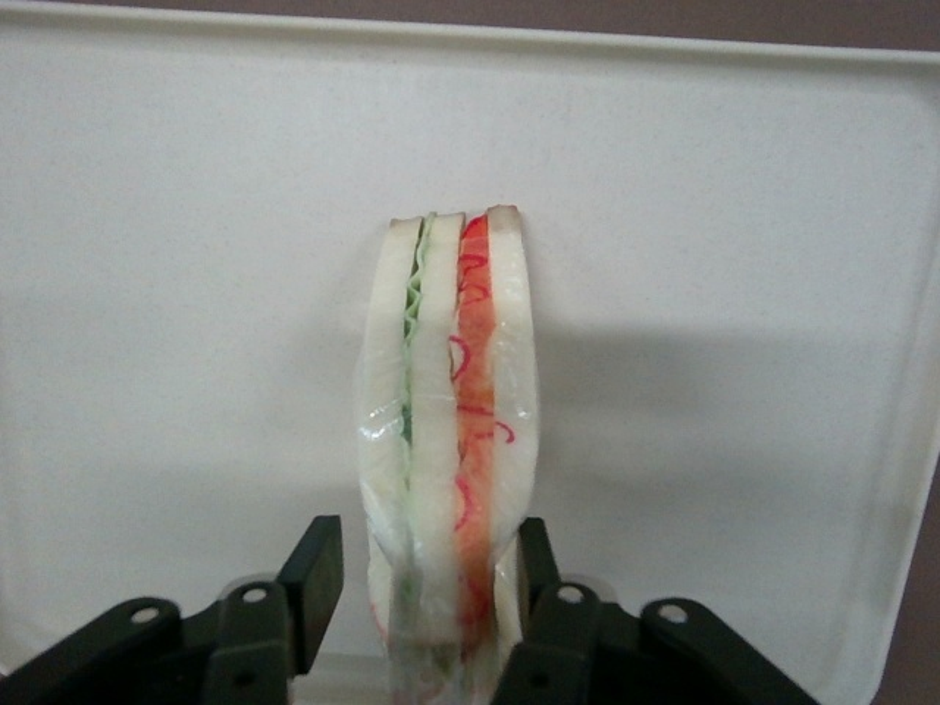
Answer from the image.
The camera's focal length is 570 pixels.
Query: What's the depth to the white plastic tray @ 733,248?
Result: It's roughly 20.2 cm from the lens.
